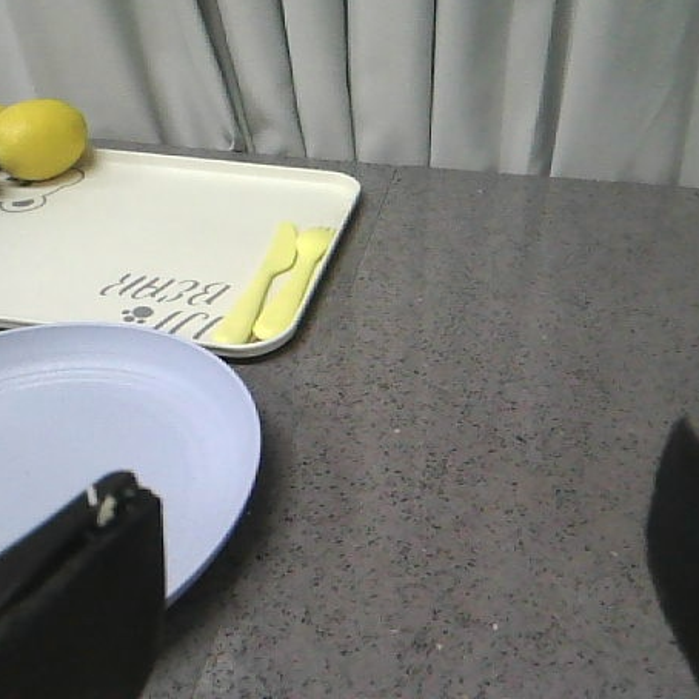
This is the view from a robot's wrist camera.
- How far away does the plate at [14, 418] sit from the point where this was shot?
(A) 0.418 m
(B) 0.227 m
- A
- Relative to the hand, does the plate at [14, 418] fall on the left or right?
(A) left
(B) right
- A
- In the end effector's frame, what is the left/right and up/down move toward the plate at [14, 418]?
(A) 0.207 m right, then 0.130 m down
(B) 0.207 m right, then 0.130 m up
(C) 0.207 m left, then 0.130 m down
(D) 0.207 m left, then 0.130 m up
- C
